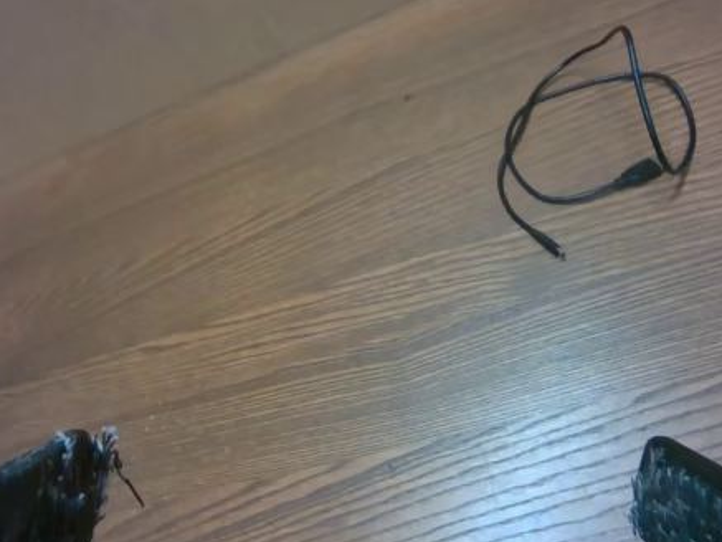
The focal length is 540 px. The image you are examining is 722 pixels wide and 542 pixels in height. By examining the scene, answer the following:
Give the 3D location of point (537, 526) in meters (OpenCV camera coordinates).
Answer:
(0.118, 0.170, 0.354)

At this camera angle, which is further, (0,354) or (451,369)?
(0,354)

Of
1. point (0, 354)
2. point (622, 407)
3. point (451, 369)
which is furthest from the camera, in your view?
point (0, 354)

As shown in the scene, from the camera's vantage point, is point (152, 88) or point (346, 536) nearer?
point (346, 536)

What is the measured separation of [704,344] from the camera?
364mm

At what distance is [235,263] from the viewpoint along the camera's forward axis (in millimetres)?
576

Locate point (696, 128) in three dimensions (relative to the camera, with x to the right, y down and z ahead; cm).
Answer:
(28.5, -12.1, 44.1)

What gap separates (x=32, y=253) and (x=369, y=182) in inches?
19.22

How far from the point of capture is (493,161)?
1.668 feet

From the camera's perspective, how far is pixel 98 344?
59.9cm

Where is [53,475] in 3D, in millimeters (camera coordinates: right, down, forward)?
(-44, 30, 79)

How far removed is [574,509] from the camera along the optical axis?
0.350 meters

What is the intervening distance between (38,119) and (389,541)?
29.32 inches

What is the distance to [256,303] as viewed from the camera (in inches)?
21.25

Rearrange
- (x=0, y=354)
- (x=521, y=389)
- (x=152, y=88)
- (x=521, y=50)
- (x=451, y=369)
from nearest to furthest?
1. (x=521, y=389)
2. (x=451, y=369)
3. (x=521, y=50)
4. (x=0, y=354)
5. (x=152, y=88)

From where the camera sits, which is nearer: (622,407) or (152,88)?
(622,407)

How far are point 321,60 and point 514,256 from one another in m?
0.394

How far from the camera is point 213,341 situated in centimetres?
53.8

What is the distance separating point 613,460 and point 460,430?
107 millimetres

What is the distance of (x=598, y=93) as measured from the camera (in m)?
0.497

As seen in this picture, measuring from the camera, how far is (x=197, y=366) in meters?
0.531

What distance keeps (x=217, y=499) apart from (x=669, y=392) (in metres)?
0.363

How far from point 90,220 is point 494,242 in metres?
0.540
